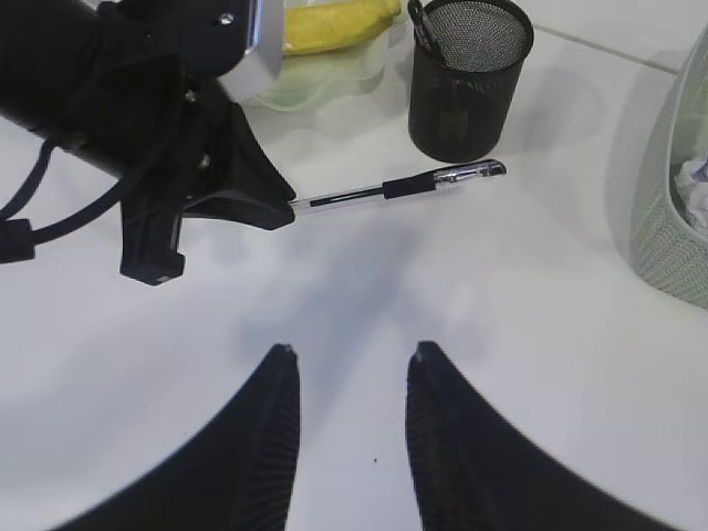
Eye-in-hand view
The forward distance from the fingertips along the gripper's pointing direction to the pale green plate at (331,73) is 42.6 cm.
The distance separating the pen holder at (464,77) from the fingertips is 29.1 cm.
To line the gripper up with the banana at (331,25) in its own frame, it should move 0.9 cm to the left and 4.9 cm up.
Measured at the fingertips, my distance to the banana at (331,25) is 42.1 cm.
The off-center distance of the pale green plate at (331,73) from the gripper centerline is 1.0 cm to the left.
